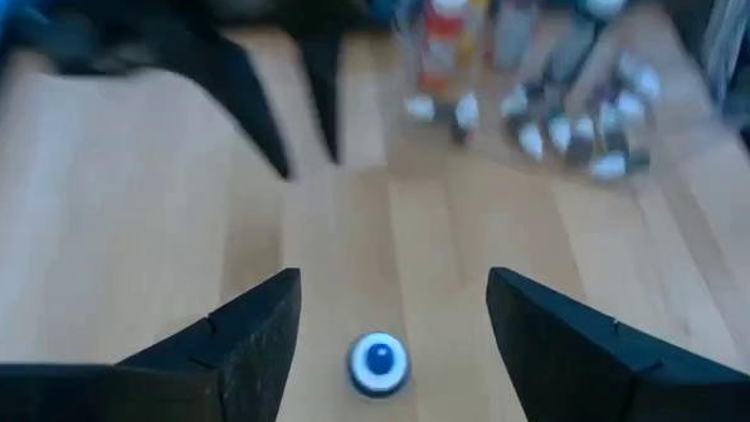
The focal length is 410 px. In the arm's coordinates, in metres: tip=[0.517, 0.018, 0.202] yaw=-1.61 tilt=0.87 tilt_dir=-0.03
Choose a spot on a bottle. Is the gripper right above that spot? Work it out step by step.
Bottle: pixel (378, 362)
Going straight down, the gripper lands at: (372, 392)
Error right in the image ≈ 0.004 m
Error up in the image ≈ 0.019 m
Image right, in the arm's axes = (cos(yaw), sin(yaw)) = (cos(-1.61), sin(-1.61)) = (-0.039, -0.999)
Image up, in the arm's axes = (-sin(yaw), cos(yaw)) = (0.999, -0.039)
Move = error right * image right + error up * image up = 0.004 * (-0.039, -0.999) + 0.019 * (0.999, -0.039) = (0.019, -0.005) m
New position = tip + move = (0.517, 0.018) + (0.019, -0.005) = (0.536, 0.013) m
Length of the move = sqrt(0.019^2 + (-0.005)^2) = 0.01965 m
Lined up (within 0.02 m)? 0.01965 < 0.02, so yes
